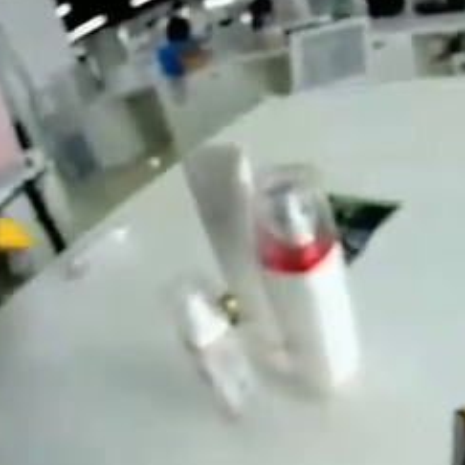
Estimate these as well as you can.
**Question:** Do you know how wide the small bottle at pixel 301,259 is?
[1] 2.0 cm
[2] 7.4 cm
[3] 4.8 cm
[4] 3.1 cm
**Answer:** 3

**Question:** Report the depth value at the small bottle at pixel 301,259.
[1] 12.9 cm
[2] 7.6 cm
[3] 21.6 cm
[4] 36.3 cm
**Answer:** 3

